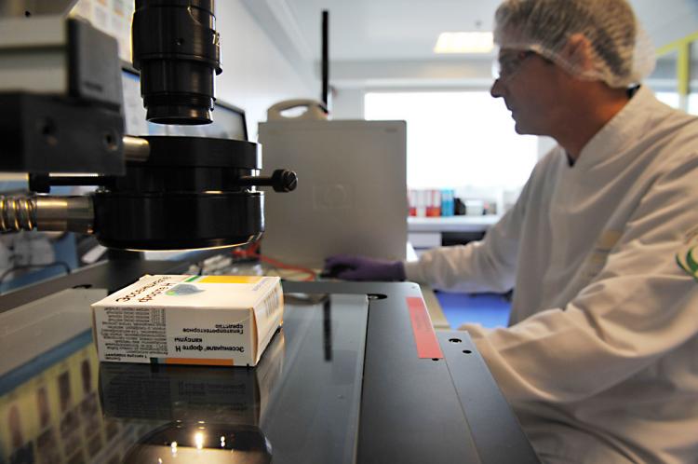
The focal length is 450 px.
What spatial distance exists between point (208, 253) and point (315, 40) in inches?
117

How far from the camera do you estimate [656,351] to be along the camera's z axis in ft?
2.17

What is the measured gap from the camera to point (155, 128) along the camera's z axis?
76 cm

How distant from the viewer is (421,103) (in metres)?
4.79

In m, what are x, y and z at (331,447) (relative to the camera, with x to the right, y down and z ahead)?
(-0.01, 0.14, 0.29)

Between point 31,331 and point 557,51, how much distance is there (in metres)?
1.16

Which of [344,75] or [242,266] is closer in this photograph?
[242,266]

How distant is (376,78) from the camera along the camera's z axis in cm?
442

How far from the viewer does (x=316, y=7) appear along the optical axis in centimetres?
286

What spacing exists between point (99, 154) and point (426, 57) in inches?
176

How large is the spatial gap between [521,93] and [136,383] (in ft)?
3.63

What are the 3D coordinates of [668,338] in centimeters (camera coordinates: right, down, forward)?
(48, 16, 67)

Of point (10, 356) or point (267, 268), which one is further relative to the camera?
point (267, 268)

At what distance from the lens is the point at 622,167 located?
97cm

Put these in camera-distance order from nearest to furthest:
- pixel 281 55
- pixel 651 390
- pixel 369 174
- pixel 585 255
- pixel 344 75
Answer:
pixel 651 390 < pixel 585 255 < pixel 369 174 < pixel 281 55 < pixel 344 75

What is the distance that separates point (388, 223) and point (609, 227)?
21.5 inches

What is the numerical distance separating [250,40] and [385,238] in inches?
48.7

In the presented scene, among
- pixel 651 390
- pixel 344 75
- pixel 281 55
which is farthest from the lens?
pixel 344 75

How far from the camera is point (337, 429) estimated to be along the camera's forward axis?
12.2 inches

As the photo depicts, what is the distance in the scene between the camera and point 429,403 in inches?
13.0

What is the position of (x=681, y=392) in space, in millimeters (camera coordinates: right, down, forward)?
(544, 263, 736)

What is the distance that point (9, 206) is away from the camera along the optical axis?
271mm

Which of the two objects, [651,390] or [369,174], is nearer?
[651,390]
